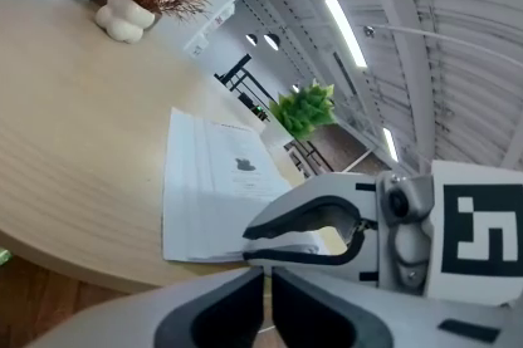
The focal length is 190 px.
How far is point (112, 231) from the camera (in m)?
0.099
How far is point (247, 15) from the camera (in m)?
3.962
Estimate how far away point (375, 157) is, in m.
4.181
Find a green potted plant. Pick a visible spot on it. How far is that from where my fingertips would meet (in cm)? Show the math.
Where the fingertips would meet: at (286, 260), depth ~ 11.0 cm
Green potted plant: at (306, 108), depth ~ 59.5 cm
Forward = object depth - fingertip depth = 59.5 - 11.0 = 48.5 cm
Right of the fingertips ~ 9.8 cm
Down from the fingertips ~ -26.5 cm
Total distance = sqrt(forward**2 + right**2 + down**2) = sqrt(48.5**2 + 9.8**2 + (-26.5)**2) = 56.1 cm
